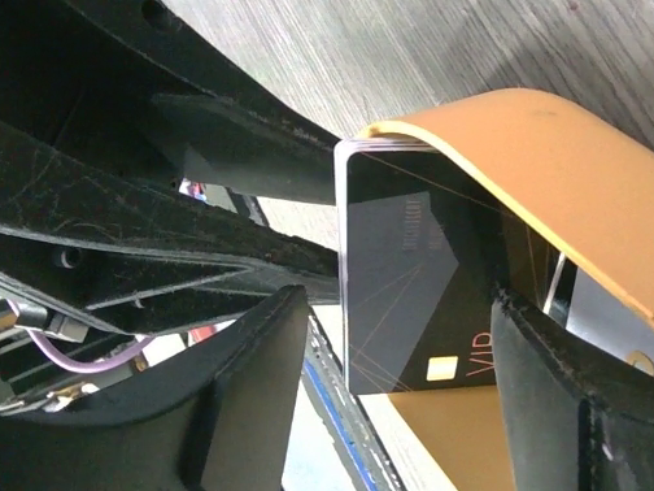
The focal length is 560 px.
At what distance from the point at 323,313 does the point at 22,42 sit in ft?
0.834

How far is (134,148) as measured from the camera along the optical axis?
6.67 inches

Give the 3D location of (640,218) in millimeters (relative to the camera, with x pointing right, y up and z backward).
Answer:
(50, 4, -83)

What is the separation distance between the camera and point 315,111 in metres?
0.247

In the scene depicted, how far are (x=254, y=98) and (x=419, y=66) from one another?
0.053 meters

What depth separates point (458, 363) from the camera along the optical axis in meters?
0.159

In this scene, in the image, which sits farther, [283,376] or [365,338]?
[365,338]

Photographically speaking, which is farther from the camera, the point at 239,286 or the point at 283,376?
the point at 239,286

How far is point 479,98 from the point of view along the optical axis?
0.113 m

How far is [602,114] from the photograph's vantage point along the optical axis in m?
0.115

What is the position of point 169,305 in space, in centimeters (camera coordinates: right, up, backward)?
(-4.5, -1.8, -17.3)

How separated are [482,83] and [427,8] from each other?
2.8 cm

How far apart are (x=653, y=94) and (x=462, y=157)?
0.142ft

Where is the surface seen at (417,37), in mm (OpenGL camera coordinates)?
(27, 62, -163)

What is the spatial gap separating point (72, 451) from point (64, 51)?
118mm

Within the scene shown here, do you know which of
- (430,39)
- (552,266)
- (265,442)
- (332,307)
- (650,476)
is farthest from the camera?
(332,307)

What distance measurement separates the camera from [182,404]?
7.5 cm

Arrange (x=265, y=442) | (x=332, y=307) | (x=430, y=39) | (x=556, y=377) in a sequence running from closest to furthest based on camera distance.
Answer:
(x=556, y=377) → (x=265, y=442) → (x=430, y=39) → (x=332, y=307)

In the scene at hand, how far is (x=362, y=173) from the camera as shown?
0.382ft

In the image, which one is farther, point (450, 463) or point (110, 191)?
point (450, 463)

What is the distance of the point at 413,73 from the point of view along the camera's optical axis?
0.171 m

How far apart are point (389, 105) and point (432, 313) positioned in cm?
8.0

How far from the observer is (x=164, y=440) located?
0.067 m
